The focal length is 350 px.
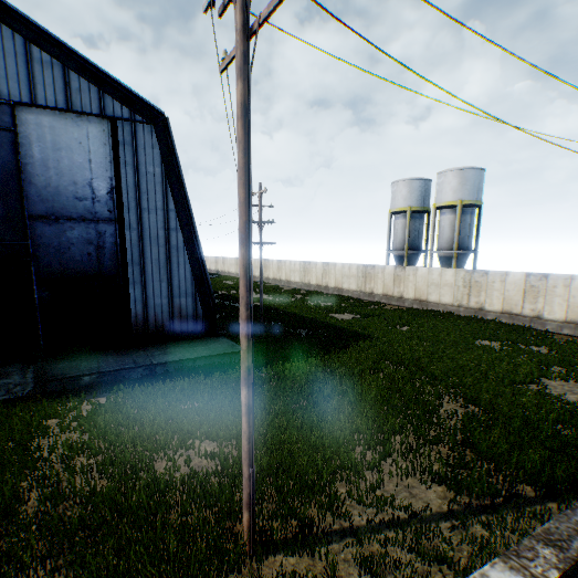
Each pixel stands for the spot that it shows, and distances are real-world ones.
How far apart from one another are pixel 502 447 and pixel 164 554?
27.3ft

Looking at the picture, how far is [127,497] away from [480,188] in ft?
125

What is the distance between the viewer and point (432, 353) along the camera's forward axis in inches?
685

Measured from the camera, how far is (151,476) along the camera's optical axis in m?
7.41

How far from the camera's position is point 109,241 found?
16190 millimetres

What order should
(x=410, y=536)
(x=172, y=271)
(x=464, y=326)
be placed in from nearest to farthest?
(x=410, y=536) < (x=172, y=271) < (x=464, y=326)

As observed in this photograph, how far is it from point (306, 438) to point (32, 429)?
7997mm

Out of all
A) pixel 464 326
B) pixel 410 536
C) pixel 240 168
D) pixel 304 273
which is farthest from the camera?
pixel 304 273

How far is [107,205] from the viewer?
16.0m

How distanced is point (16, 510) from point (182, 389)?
262 inches

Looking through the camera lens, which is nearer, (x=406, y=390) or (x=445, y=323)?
(x=406, y=390)

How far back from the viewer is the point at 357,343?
64.2ft

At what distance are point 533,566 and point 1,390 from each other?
1593cm

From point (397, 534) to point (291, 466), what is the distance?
273 cm

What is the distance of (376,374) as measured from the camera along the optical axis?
14.9 m

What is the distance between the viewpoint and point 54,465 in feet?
26.0

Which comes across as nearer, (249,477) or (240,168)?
(240,168)

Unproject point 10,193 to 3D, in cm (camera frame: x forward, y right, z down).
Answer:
(1396, -1141, -385)

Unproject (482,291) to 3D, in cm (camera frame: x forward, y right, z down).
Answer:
(2714, 1410, 30)

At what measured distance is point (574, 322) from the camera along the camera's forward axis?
73.9 ft

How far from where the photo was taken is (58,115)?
14.8 m

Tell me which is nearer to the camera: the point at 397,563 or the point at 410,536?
the point at 397,563

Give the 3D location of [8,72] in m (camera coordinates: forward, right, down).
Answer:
(13.81, -11.13, -8.51)
